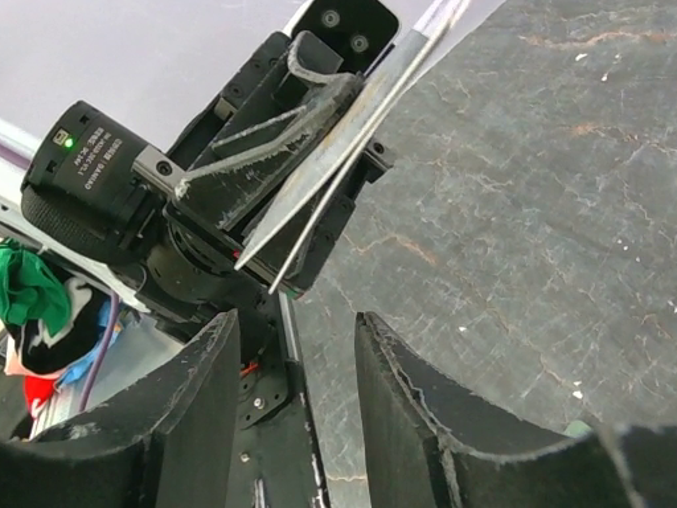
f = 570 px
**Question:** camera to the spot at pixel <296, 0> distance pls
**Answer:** about 71.7 centimetres

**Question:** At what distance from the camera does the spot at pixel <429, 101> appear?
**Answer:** about 68.4 centimetres

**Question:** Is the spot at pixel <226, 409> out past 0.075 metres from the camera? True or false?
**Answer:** true

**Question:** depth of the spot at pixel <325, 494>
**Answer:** about 46.6 centimetres

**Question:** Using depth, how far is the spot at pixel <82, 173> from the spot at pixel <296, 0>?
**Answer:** about 53.7 centimetres

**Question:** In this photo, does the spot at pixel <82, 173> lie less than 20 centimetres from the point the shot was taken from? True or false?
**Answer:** false

